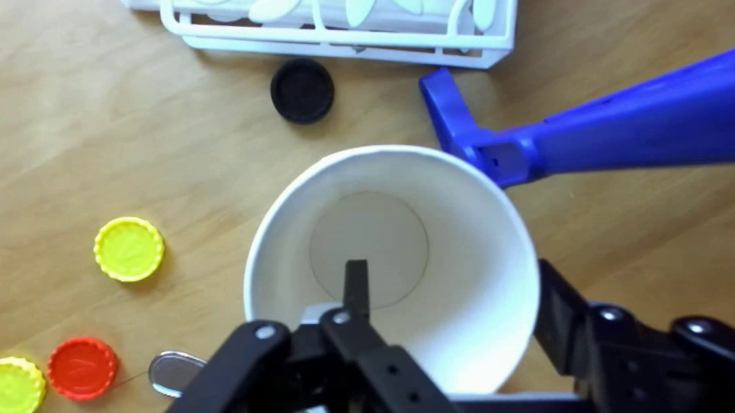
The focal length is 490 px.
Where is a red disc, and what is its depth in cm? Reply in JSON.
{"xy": [82, 360], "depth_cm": 24.4}
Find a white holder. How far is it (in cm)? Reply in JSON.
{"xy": [439, 24], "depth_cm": 20.8}
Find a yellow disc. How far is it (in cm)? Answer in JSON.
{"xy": [129, 241], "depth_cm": 24.2}
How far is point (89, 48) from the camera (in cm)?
24.0
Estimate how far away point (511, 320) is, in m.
0.15
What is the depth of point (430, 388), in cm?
9.0
